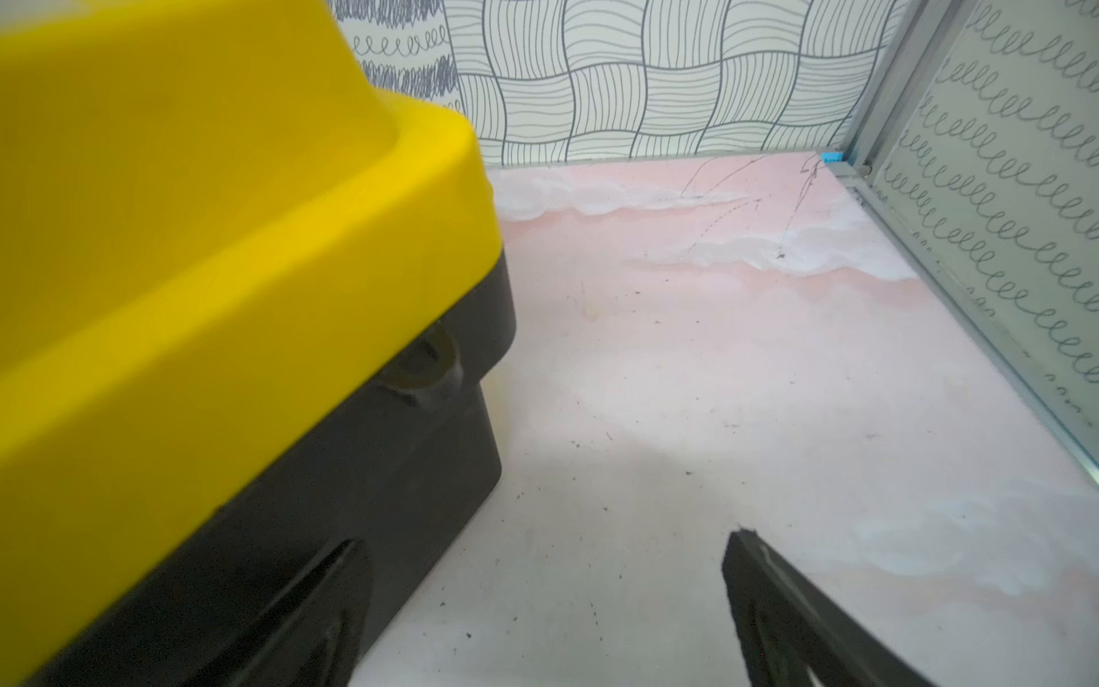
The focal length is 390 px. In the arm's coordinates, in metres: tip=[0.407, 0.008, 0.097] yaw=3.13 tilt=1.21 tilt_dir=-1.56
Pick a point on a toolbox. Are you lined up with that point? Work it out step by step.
Toolbox: at (238, 238)
Spot straight below the gripper: (556, 619)
Offset right in the image ≈ -0.040 m
Offset up in the image ≈ 0.019 m
Image right, in the arm's axes = (cos(yaw), sin(yaw)) = (cos(3.13), sin(3.13)) = (-1.000, 0.012)
Image up, in the arm's axes = (-sin(yaw), cos(yaw)) = (-0.012, -1.000)
Move = offset right · image right + offset up · image up = -0.040 · (-1.000, 0.012) + 0.019 · (-0.012, -1.000) = (0.040, -0.019) m
Target = tip + move = (0.407, 0.008) + (0.040, -0.019) = (0.447, -0.011) m
Distance to move = √(0.040² + (-0.019)²) = 0.044 m
Lined up (within 0.02 m)? 0.044 ≥ 0.02, so no
